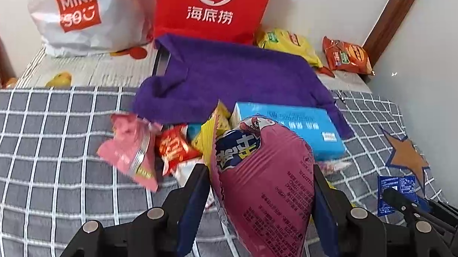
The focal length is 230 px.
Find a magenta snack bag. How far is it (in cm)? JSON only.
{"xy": [261, 164], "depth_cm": 9.8}
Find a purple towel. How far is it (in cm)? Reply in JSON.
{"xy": [205, 73], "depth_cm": 43.3}
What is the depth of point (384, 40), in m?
0.69
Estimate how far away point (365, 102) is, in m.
0.56
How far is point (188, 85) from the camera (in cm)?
39.2
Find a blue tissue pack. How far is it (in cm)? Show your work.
Position in the image: (313, 125)
Endpoints: (236, 103), (343, 143)
Size in the image = sqrt((343 - 236)**2 + (143 - 103)**2) = 114 px
Physical size ~ 16.9 cm
Distance = focal length * physical size / size in the image = 230 * 16.9 / 114 = 34.1 cm
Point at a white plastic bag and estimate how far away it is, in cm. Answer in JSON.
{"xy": [83, 4], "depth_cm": 29.2}
